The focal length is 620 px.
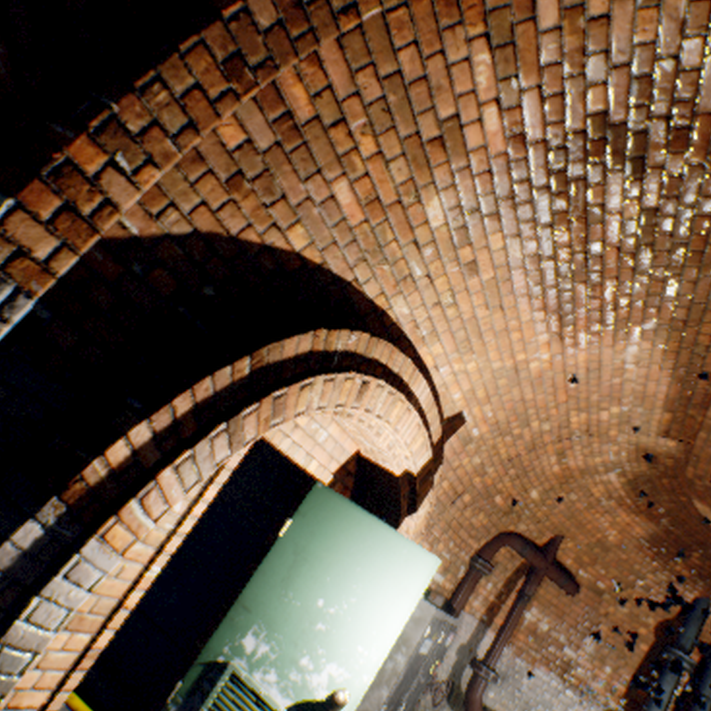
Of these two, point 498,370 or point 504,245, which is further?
point 498,370

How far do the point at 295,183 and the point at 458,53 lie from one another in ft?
2.74

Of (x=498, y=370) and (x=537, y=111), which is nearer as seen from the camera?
(x=537, y=111)

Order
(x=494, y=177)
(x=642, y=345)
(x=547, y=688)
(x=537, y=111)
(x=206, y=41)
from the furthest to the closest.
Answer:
(x=547, y=688), (x=642, y=345), (x=494, y=177), (x=537, y=111), (x=206, y=41)

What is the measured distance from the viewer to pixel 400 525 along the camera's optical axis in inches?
195

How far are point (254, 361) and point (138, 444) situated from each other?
1.89ft

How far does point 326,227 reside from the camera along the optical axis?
2871mm

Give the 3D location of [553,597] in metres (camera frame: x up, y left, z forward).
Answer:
(-3.36, -2.79, 8.48)

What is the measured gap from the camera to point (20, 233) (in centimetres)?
180

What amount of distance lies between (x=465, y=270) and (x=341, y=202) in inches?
41.0

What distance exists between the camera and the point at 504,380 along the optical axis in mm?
4833

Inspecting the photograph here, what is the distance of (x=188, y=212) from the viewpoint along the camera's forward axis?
94.3 inches

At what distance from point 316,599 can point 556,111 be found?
3288mm

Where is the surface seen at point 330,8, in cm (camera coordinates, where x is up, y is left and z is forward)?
(113, 7, 201)

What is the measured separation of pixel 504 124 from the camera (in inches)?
108

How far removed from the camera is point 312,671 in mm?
3966

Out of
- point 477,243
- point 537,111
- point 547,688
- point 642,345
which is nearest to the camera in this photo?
point 537,111

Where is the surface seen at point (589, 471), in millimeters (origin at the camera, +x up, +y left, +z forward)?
(-1331, -2738, 6971)

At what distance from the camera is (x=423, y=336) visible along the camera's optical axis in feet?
12.8

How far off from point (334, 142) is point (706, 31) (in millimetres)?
1529

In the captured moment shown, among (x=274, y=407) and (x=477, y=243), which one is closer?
(x=274, y=407)

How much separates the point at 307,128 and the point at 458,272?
141 centimetres

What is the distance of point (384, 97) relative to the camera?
8.16 feet
